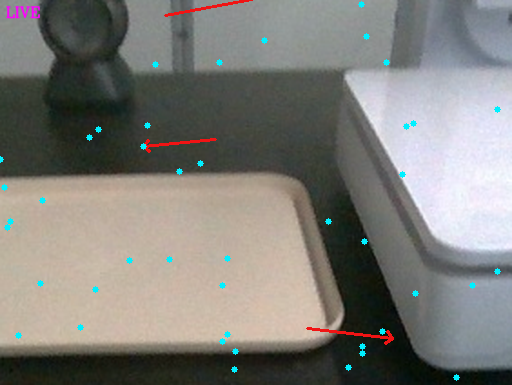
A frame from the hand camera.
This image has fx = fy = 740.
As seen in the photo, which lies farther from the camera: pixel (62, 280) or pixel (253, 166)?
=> pixel (253, 166)
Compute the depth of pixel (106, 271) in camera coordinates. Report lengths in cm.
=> around 50.1 centimeters
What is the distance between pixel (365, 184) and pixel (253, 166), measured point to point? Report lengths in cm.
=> around 15.6 centimeters
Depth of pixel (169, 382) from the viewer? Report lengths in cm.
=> around 40.0 centimeters
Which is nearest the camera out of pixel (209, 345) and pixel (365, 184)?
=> pixel (209, 345)
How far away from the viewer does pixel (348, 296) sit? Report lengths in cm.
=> around 47.5 centimeters
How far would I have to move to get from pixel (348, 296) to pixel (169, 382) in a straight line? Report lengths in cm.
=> around 13.6 centimeters
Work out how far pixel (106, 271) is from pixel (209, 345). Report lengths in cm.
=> around 12.0 centimeters
